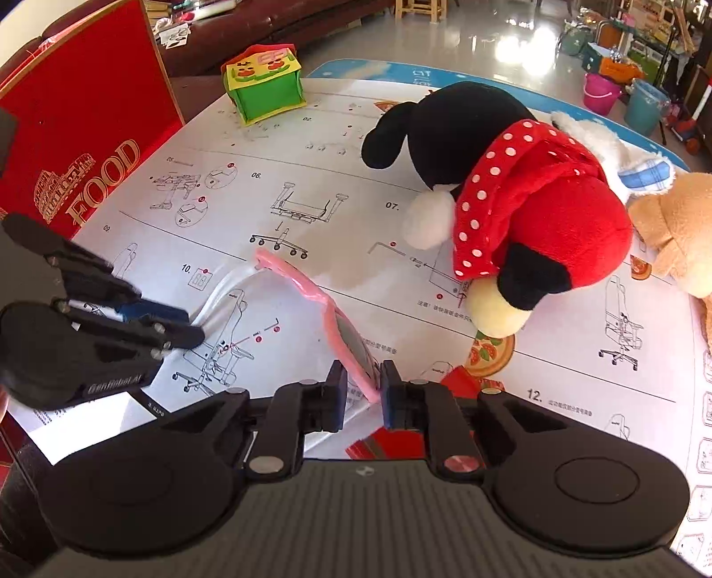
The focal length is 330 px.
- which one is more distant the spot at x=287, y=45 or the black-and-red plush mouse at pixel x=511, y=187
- The spot at x=287, y=45
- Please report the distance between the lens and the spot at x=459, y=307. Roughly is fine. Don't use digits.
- Two hundred eleven millimetres
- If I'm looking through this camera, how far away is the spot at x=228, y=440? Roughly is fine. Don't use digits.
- Sixty-eight millimetres
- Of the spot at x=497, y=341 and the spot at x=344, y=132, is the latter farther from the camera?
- Yes
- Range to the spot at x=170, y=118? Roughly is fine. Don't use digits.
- Three hundred thirty-two millimetres
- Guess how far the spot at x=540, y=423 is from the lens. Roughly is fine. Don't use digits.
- Seventy millimetres
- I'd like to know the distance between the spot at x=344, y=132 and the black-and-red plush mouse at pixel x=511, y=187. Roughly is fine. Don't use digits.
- Two hundred twenty-four millimetres
